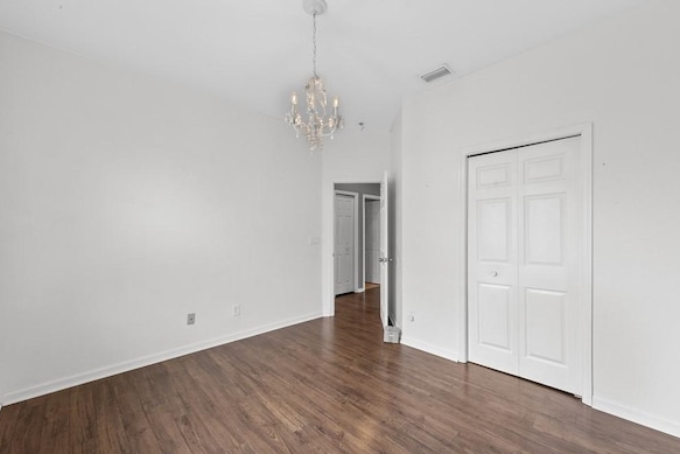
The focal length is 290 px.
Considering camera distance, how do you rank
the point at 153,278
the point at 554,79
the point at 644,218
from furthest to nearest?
the point at 153,278 > the point at 554,79 > the point at 644,218

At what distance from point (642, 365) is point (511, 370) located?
0.92m

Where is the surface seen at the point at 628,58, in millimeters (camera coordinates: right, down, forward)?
(2031, -1179, 2021)

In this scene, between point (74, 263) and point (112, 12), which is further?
point (74, 263)

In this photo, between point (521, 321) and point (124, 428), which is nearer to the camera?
point (124, 428)

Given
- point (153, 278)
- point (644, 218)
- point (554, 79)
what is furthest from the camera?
point (153, 278)

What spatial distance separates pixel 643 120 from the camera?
195 centimetres

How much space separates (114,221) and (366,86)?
2.82 m

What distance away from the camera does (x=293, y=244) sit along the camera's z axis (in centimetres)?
424

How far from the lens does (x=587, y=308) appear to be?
2.15 metres

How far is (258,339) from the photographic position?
363cm

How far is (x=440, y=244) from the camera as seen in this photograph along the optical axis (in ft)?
10.2

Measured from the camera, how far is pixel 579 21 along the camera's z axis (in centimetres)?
215

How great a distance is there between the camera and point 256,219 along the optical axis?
3854 millimetres

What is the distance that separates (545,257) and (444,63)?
1950 mm

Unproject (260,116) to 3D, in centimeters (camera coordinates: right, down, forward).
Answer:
(-102, -144, 391)

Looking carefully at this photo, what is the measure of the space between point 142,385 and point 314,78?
2.93 metres

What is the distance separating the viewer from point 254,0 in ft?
6.67

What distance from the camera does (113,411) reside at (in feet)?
7.21

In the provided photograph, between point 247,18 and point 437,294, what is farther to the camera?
point 437,294

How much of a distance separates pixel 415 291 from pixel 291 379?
5.34ft

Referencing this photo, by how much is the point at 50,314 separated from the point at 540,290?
411cm

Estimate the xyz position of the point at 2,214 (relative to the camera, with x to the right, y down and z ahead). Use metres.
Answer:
(-2.55, -0.09, 2.34)
